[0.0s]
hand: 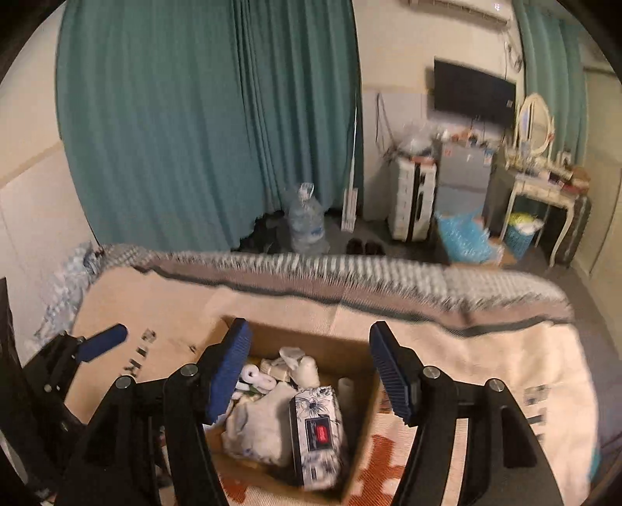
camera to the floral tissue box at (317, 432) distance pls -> Depth: 0.198 m.
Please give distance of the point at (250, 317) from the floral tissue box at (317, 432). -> 0.265 m or so.
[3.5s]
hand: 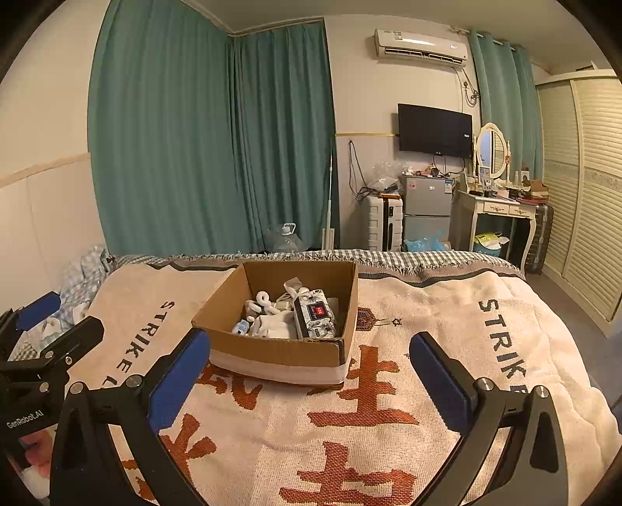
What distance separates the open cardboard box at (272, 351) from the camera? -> The camera is 0.277 m from the open cardboard box at (272, 351).
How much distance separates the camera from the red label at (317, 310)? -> It's about 0.339 m away.
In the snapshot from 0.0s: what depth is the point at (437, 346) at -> That's 0.332 m.
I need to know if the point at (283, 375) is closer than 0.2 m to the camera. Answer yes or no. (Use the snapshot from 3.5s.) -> No.
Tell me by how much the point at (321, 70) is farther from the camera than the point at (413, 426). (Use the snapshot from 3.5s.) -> By about 1.466 m.
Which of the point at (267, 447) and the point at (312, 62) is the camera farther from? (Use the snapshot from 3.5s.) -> The point at (312, 62) lies farther out.
